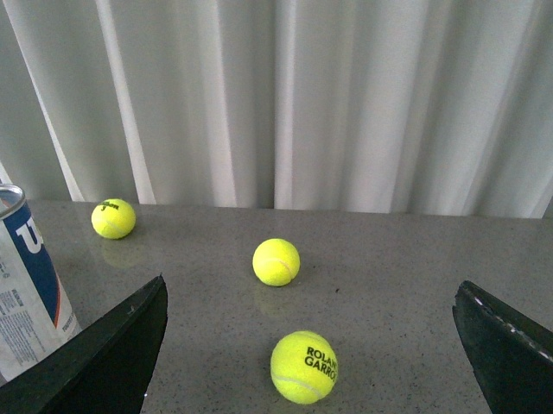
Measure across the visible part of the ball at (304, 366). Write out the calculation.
Physical span ≈ 6.6 cm
Endpoints: (273, 382), (333, 352)
Apparent span = √((333 − 273)² + (382 − 352)²) = 67 px
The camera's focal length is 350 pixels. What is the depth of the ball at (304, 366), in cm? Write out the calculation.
Distance from the camera = focal length × physical span ÷ apparent span = 350 × 6.6 ÷ 67 = 34.5 cm
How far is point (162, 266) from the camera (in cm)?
54.2
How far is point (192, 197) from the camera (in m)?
0.74
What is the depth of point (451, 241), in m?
0.62
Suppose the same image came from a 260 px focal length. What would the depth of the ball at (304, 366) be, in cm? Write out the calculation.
Distance from the camera = focal length × physical span ÷ apparent span = 260 × 6.6 ÷ 67 = 25.6 cm
